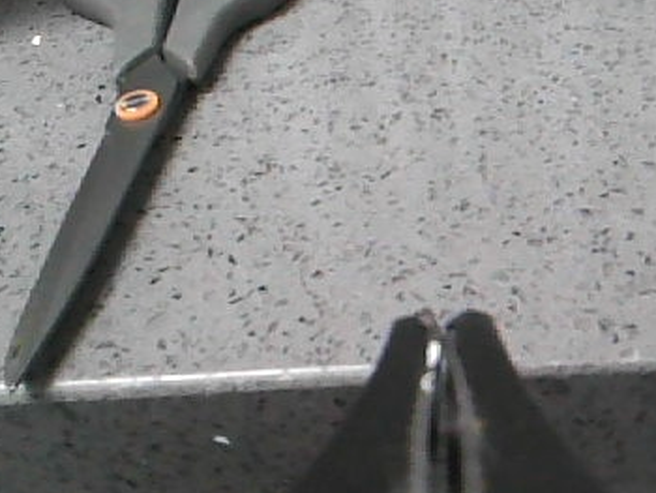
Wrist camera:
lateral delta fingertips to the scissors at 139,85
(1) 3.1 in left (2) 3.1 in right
1

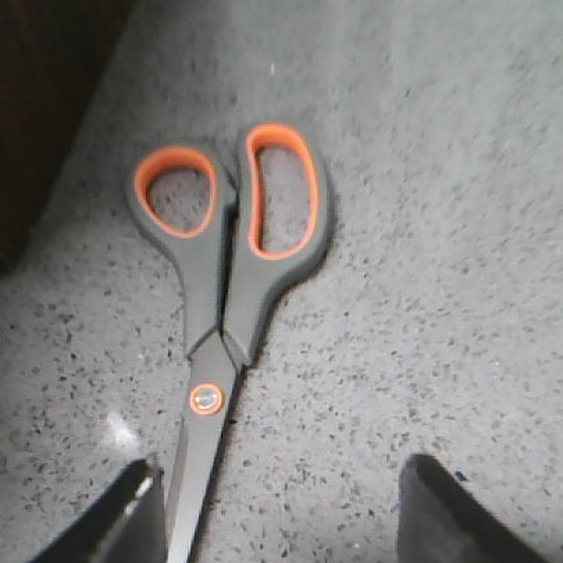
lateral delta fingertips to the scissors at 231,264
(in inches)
0.7 in left

